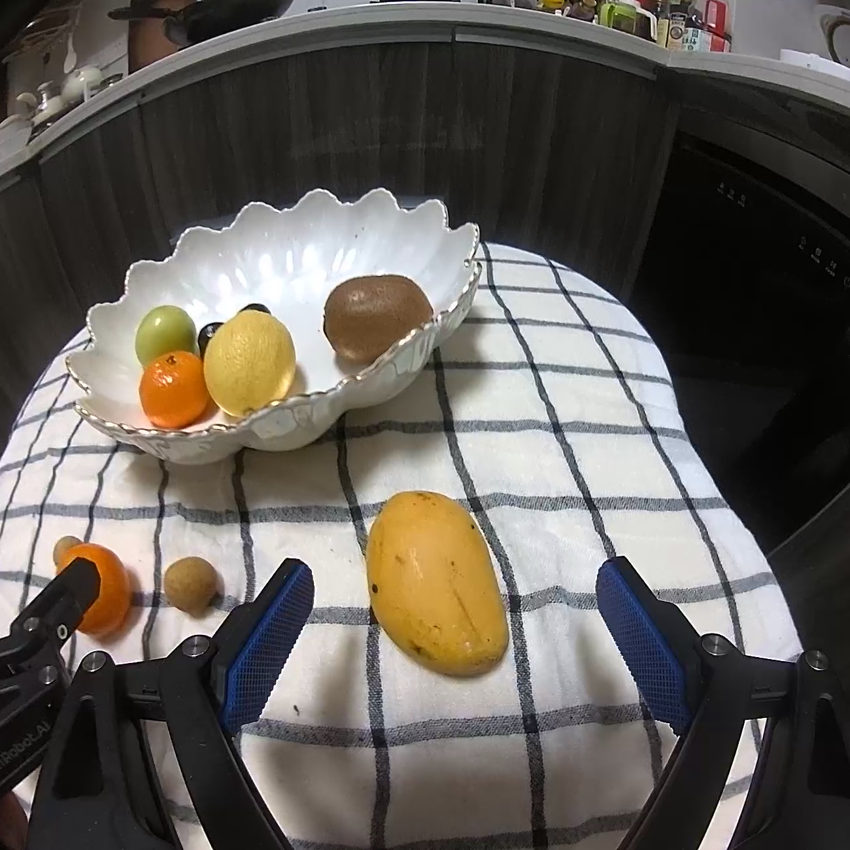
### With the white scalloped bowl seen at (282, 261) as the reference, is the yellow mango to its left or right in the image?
right

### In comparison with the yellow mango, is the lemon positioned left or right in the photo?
left

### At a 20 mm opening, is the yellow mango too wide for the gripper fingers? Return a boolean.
true

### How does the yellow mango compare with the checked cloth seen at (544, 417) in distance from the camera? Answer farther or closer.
closer

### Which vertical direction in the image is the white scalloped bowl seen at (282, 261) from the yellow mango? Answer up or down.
up

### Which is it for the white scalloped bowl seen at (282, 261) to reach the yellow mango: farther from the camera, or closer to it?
closer

